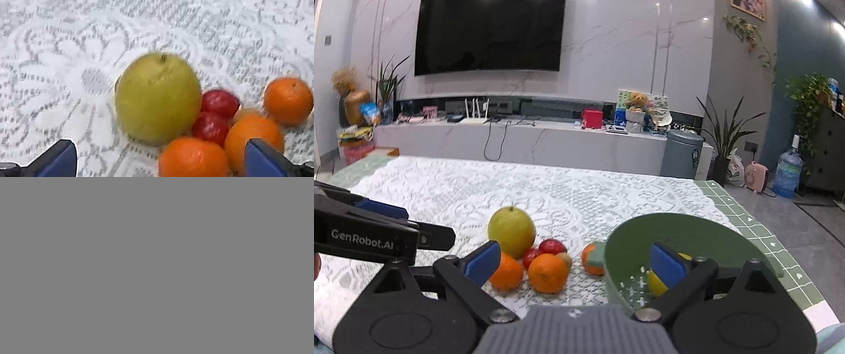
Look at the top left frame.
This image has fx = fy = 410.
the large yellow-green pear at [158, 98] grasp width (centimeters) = 6.1
